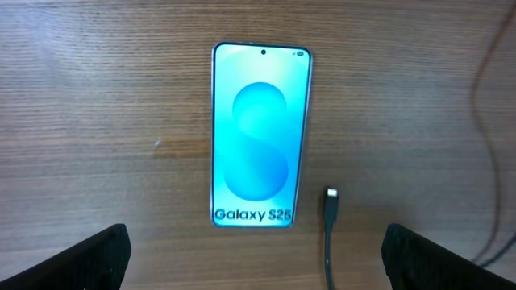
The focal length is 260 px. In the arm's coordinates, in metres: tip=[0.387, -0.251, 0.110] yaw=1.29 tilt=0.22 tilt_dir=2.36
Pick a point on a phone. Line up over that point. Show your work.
Phone: at (260, 132)
Where the gripper would land: (242, 152)
Gap right in the image ≈ 0.013 m
Gap up in the image ≈ 0.015 m
Image right, in the arm's axes = (cos(yaw), sin(yaw)) = (cos(1.29), sin(1.29)) = (0.277, 0.961)
Image up, in the arm's axes = (-sin(yaw), cos(yaw)) = (-0.961, 0.277)
Move = gap right × image right + gap up × image up = 0.013 × (0.277, 0.961) + 0.015 × (-0.961, 0.277) = (-0.011, 0.017) m
Goal = tip + move = (0.387, -0.251) + (-0.011, 0.017) = (0.376, -0.234) m
Length of the move = √((-0.011)² + 0.017²) = 0.02025 m
Lined up before moving (within 0.02 m)? 0.02025 ≥ 0.02, so no
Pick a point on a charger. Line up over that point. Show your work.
Charger: at (330, 200)
Where the gripper would land: (242, 152)
Gap right in the image ≈ 0.077 m
Gap up in the image ≈ -0.046 m
Image right, in the arm's axes = (cos(yaw), sin(yaw)) = (cos(1.29), sin(1.29)) = (0.277, 0.961)
Image up, in the arm's axes = (-sin(yaw), cos(yaw)) = (-0.961, 0.277)
Move = gap right × image right + gap up × image up = 0.077 × (0.277, 0.961) + (-0.046) × (-0.961, 0.277) = (0.066, 0.061) m
Goal = tip + move = (0.387, -0.251) + (0.066, 0.061) = (0.453, -0.190) m
Length of the move = √(0.066² + 0.061²) = 0.090 m
Lined up before moving (within 0.02 m)? 0.090 ≥ 0.02, so no
